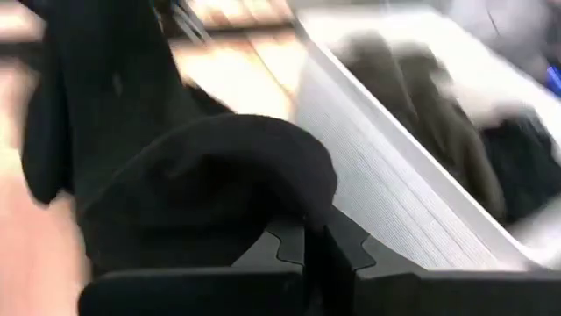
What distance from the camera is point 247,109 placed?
587mm

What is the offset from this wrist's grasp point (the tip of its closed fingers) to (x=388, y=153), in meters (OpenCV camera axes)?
(0.105, -0.026, 0.197)

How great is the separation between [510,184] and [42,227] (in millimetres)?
602

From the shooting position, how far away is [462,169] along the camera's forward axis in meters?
0.333

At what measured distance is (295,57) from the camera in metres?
0.753

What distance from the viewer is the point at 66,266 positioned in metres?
0.344

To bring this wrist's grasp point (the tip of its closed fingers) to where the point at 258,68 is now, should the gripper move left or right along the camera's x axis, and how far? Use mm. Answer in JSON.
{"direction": "left", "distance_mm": 68}

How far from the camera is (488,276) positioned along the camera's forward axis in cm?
3.6

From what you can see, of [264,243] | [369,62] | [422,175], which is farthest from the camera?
[369,62]

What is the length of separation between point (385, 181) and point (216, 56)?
20.82 inches

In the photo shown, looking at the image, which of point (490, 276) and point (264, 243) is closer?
point (490, 276)

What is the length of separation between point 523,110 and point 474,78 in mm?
90

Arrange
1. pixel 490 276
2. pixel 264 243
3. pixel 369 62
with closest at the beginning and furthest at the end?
pixel 490 276 < pixel 264 243 < pixel 369 62

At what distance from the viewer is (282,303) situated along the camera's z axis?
36 mm

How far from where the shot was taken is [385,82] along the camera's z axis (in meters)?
0.374

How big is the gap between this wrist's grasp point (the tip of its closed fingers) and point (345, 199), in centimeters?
31.4

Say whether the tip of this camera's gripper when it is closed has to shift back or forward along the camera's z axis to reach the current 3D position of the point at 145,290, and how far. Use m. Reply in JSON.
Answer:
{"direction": "back", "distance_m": 0.074}

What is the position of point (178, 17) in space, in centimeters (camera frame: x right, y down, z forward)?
(-26.2, -36.0, 71.3)

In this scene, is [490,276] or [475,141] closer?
[490,276]

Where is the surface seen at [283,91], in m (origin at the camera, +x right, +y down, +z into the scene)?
(0.004, -0.156, 0.650)

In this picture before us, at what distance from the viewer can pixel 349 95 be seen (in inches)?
13.14

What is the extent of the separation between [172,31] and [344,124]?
0.560 m

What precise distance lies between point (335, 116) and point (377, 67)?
0.094 metres

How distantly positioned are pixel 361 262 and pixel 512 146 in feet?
1.474

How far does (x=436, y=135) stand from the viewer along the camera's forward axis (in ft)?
1.144

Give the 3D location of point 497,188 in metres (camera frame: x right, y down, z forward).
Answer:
(0.253, 0.033, 0.331)
